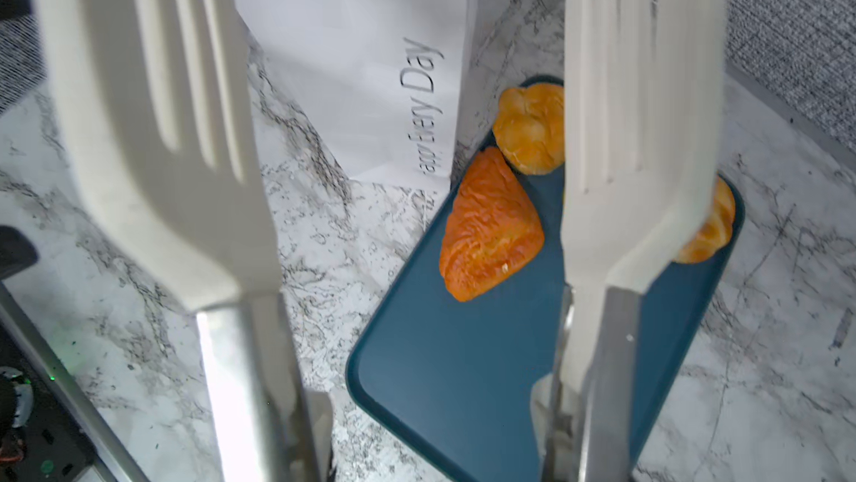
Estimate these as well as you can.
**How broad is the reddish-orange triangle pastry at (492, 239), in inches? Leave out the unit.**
3.7

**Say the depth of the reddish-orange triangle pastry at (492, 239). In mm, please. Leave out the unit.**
349

